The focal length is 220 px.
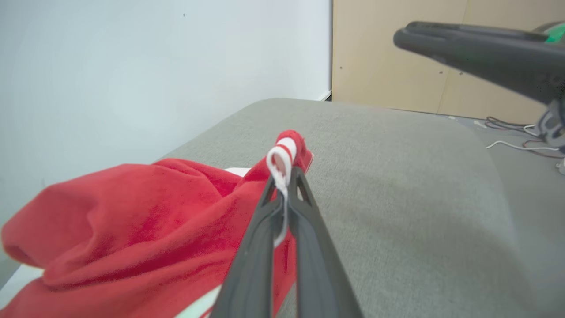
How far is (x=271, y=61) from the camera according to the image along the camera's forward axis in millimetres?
765

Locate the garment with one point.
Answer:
[283,161]

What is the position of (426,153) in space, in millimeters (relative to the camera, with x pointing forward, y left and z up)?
(345, -235, 25)

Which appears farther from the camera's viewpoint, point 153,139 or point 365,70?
point 365,70

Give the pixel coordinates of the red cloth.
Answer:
(132, 220)

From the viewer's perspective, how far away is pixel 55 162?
34.1 centimetres

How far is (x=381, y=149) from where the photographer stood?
0.355 meters

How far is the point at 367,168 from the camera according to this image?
30.9cm

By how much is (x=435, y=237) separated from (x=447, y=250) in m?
0.016

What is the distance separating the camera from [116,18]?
0.361 metres

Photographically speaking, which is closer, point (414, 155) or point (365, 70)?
point (414, 155)

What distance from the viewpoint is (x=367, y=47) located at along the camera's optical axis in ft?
3.570

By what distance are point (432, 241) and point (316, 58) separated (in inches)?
41.04

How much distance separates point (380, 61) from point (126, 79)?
43.26 inches

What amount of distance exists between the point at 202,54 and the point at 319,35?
2.328 ft

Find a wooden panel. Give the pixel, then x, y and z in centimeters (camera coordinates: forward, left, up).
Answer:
[389,57], at (102.9, -52.2, 54.7)

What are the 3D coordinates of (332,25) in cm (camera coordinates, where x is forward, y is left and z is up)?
(110.8, -26.3, 75.7)

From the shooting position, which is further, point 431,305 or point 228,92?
point 228,92

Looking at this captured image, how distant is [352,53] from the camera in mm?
1133

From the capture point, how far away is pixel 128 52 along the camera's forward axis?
0.392 metres
